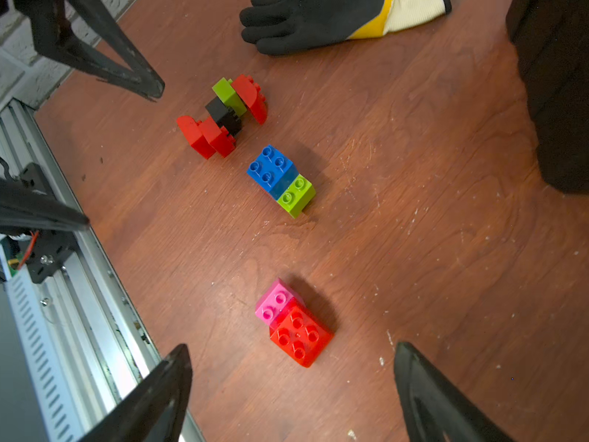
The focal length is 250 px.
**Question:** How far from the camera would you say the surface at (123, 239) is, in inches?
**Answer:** 12 inches.

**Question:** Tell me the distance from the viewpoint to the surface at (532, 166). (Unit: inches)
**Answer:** 8 inches.

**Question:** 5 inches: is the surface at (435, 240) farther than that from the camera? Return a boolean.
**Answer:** True

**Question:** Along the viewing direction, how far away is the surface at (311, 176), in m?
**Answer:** 0.26 meters.

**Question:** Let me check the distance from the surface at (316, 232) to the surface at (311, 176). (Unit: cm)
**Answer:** 6 centimeters.

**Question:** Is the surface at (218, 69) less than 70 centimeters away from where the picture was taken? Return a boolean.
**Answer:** True

